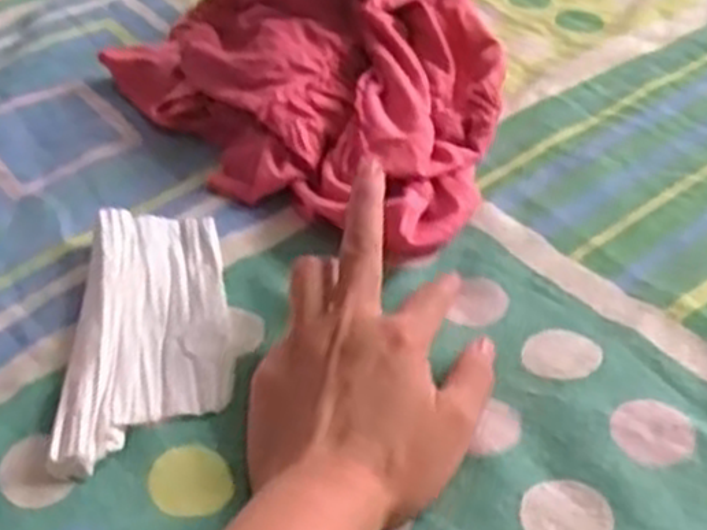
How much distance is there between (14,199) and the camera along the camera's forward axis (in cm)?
59.8

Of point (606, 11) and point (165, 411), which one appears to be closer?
point (165, 411)

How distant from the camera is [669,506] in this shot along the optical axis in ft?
1.348

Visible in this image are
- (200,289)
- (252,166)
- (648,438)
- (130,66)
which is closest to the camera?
(648,438)

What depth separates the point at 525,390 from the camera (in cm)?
46.2

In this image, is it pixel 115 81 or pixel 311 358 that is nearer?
pixel 311 358

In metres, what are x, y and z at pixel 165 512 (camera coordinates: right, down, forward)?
(-0.074, 0.098, 0.425)

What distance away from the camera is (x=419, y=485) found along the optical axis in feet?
1.377

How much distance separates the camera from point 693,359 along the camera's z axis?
473 mm

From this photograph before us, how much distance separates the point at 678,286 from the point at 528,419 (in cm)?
11.7

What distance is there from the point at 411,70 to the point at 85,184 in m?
0.201

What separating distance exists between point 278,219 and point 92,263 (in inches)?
4.06

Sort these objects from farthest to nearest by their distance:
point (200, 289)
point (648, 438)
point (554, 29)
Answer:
1. point (554, 29)
2. point (200, 289)
3. point (648, 438)

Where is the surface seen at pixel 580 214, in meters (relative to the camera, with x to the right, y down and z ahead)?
(0.121, -0.027, 0.569)

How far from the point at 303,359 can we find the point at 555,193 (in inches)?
8.01

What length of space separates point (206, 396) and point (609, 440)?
17.3 centimetres

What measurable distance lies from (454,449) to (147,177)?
0.286 meters

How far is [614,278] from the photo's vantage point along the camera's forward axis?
1.711ft

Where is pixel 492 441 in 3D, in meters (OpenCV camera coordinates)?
(0.058, 0.073, 0.444)

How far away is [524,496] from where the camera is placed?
0.422m

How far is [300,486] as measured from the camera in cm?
39.3

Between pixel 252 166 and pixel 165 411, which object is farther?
pixel 252 166

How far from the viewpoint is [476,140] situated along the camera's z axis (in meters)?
0.603
